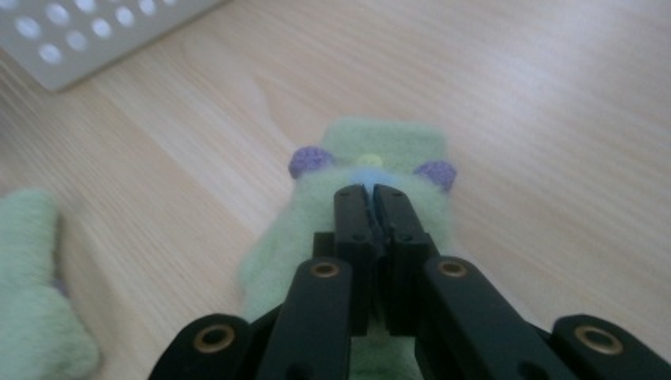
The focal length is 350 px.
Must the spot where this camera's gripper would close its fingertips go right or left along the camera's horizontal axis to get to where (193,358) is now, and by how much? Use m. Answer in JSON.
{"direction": "left", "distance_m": 0.029}

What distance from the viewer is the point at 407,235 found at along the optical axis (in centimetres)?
7.8

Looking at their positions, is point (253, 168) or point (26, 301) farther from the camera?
point (253, 168)

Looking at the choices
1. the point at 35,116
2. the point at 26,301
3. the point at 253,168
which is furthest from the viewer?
the point at 35,116

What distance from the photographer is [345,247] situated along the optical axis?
0.074 meters

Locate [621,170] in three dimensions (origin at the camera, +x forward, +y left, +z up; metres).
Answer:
(0.169, -0.142, 0.010)

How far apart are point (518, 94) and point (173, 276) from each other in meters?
0.203

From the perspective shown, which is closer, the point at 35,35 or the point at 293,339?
the point at 293,339

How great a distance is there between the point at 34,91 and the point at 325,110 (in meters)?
0.176

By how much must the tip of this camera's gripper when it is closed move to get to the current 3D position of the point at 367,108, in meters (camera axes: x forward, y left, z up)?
(0.081, -0.010, 0.052)

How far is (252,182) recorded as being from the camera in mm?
169

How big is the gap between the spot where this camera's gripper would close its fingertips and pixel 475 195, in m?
0.077

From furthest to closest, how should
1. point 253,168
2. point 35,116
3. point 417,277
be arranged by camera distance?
1. point 35,116
2. point 253,168
3. point 417,277

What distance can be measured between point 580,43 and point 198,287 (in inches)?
10.45

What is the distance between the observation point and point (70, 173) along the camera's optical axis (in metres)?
0.173

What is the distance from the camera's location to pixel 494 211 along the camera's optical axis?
0.158m

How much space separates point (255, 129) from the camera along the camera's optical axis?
187 millimetres

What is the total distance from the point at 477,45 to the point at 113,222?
0.758 feet

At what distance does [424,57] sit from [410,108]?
0.045 meters

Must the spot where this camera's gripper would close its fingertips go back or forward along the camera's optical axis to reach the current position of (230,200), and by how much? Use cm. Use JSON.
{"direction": "forward", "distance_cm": 5.2}

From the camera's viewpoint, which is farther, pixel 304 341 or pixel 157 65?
pixel 157 65

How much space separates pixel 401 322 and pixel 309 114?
139mm

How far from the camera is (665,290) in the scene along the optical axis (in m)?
0.138

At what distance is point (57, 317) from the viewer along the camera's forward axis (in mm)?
125

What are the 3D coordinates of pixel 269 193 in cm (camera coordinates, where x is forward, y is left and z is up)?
(16.5, 3.1, -0.2)

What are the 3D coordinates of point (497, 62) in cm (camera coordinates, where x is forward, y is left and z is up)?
(21.2, -10.1, 7.9)

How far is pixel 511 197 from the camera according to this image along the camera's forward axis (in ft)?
0.530
